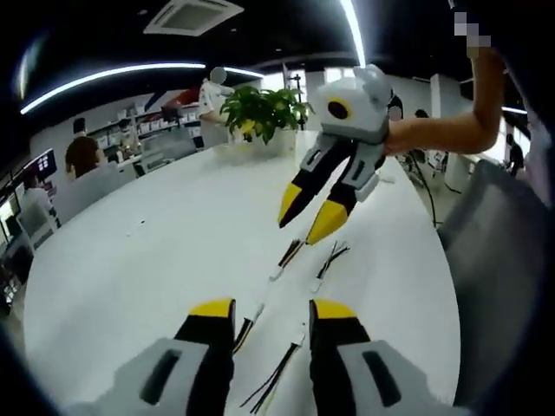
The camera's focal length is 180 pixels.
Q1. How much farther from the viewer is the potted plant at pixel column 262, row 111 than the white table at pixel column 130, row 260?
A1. It's 366 millimetres farther away.

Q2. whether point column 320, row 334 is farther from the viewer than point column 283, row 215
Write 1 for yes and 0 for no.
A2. 0

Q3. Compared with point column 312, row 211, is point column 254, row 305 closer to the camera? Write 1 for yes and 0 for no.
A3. 1

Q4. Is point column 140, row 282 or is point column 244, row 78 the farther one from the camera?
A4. Point column 244, row 78, it's more distant.

